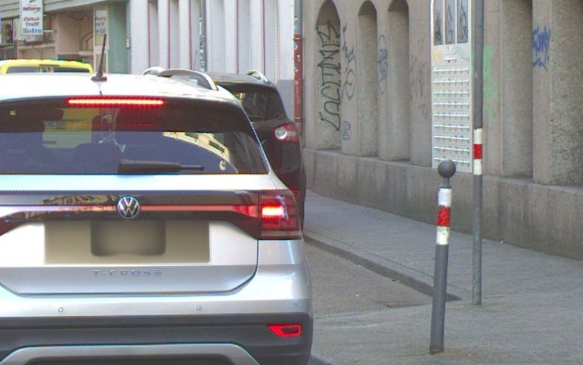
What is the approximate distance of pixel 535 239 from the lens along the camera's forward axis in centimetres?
2198

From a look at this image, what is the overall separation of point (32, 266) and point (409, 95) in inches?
714

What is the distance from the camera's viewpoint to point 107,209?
9971mm

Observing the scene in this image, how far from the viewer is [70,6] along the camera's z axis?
55.9m

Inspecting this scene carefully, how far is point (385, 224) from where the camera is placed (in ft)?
81.5

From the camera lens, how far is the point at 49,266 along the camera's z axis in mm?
9936

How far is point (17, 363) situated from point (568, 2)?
11908mm

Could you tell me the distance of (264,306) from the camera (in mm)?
10054

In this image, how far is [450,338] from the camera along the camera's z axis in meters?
14.1

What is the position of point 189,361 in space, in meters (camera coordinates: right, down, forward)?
(-0.41, 0.71, 10.00)

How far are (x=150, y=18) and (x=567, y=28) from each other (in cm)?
2925

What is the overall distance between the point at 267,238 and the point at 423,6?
1768 centimetres

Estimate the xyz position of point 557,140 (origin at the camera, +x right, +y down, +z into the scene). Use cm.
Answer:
(229, -36, 2145)

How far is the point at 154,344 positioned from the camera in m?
9.95

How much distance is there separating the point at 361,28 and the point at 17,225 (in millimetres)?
22457

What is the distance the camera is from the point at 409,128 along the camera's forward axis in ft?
91.5

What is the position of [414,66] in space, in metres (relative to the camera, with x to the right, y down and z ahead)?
(1.36, -1.28, 27.65)

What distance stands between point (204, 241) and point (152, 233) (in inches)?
8.5
